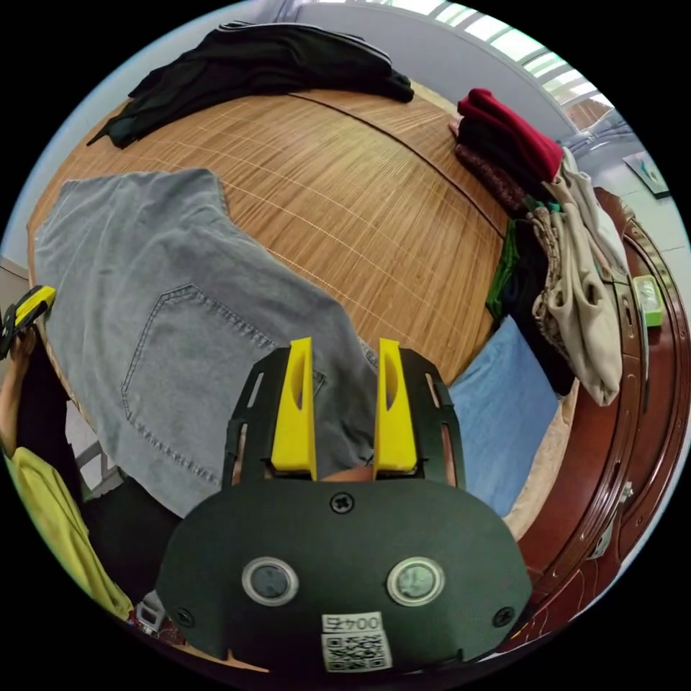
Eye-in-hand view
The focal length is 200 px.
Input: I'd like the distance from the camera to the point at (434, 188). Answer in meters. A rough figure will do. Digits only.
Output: 0.28
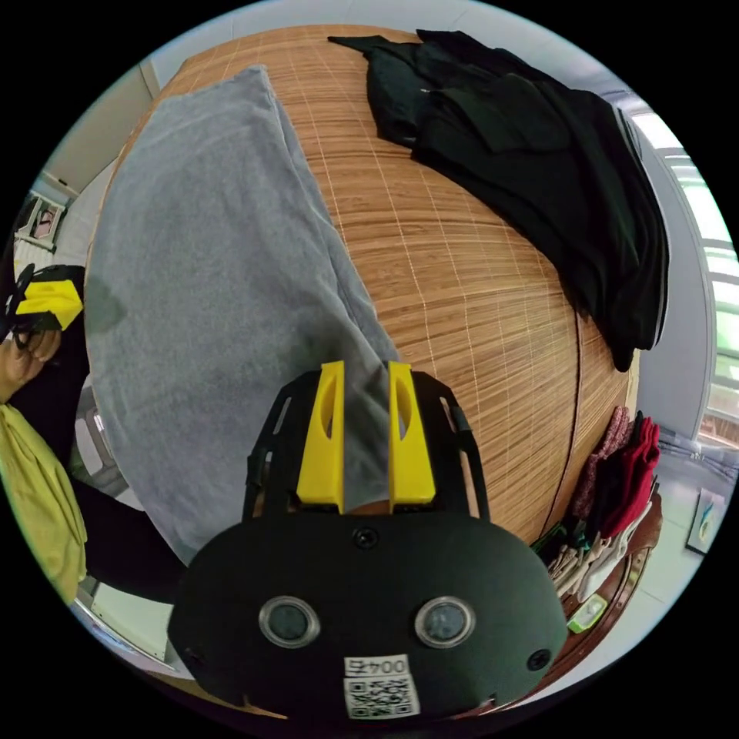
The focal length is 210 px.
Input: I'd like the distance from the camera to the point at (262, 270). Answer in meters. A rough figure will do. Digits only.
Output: 0.15
